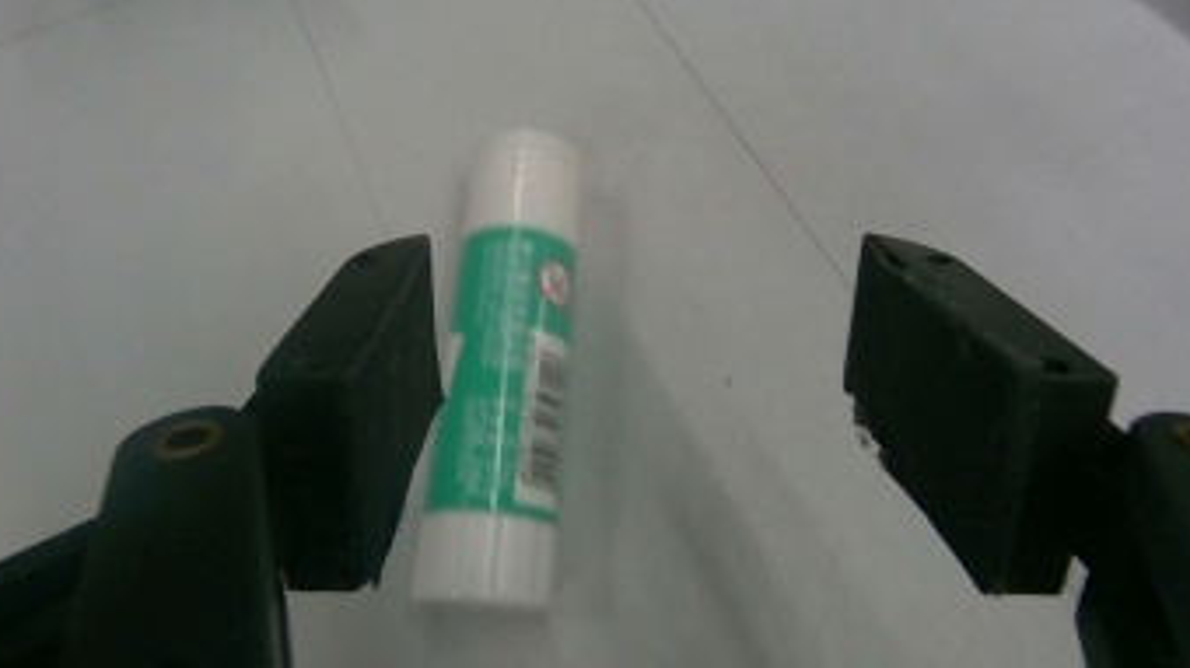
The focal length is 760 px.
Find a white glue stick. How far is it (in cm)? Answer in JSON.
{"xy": [488, 543], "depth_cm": 12.8}
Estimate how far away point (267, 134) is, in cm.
20.4
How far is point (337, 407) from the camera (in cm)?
6.7
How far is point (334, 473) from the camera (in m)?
0.068
